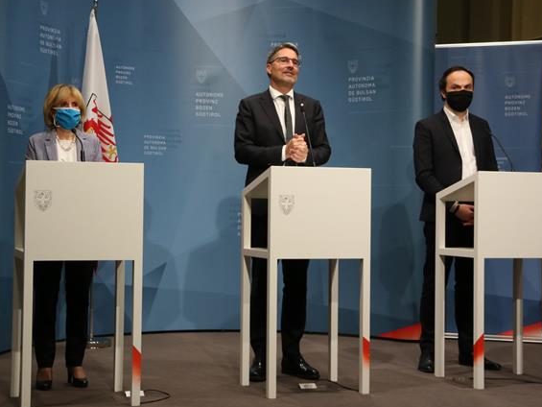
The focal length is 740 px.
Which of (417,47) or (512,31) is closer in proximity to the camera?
(417,47)

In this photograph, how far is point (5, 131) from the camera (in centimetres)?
429

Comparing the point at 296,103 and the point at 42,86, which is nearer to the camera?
the point at 296,103

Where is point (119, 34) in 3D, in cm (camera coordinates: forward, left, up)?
(504, 105, 117)

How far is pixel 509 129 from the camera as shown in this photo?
4.99m

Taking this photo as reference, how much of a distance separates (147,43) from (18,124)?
1.15 meters

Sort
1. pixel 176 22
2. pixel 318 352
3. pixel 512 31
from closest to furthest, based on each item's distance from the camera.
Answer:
pixel 318 352 → pixel 176 22 → pixel 512 31

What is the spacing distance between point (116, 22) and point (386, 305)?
267cm

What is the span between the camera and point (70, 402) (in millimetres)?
3032

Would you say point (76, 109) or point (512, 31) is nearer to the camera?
point (76, 109)

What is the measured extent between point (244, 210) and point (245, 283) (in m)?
0.34

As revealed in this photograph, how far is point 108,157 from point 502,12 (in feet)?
13.3

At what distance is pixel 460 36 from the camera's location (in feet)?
24.0

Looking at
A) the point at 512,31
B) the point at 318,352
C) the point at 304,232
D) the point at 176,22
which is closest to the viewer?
the point at 304,232

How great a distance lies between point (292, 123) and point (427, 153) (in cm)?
79

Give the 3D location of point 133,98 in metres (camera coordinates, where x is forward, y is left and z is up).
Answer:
(5.09, 0.95, 0.73)

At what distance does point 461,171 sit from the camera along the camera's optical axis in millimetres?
3931

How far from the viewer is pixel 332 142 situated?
205 inches

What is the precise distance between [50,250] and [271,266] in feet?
2.95

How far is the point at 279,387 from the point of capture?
3.38 meters

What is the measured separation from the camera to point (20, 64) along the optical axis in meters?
4.42

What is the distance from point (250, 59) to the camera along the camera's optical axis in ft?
17.3

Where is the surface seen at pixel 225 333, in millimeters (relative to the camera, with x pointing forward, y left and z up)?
(5191, 317, -913)
